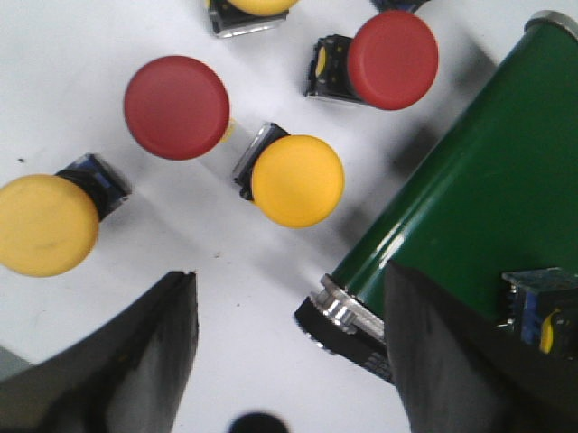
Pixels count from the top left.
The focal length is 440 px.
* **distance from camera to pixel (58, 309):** 0.241m.
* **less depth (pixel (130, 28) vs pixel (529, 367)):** Pixel (529, 367).
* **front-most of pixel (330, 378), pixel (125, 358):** Pixel (125, 358).
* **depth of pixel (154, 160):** 0.238m.
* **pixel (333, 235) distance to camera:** 0.268m.
